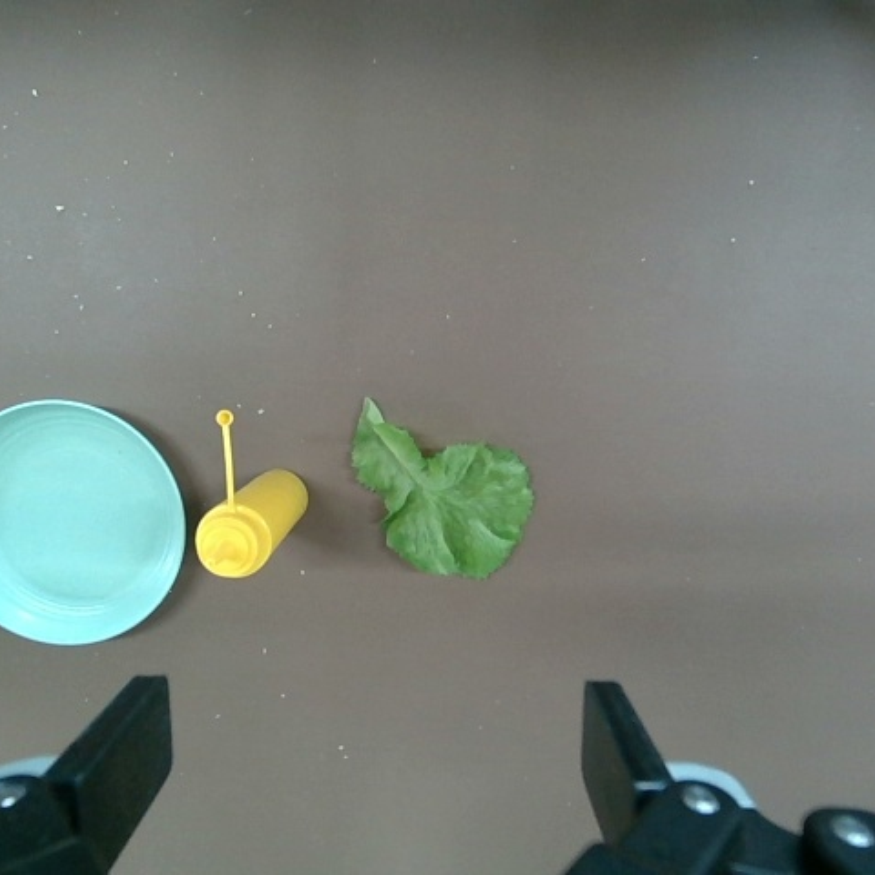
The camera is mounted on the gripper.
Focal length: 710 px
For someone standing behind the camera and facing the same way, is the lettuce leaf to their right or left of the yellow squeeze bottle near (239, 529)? right
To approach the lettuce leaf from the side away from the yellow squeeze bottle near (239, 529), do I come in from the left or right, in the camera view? right
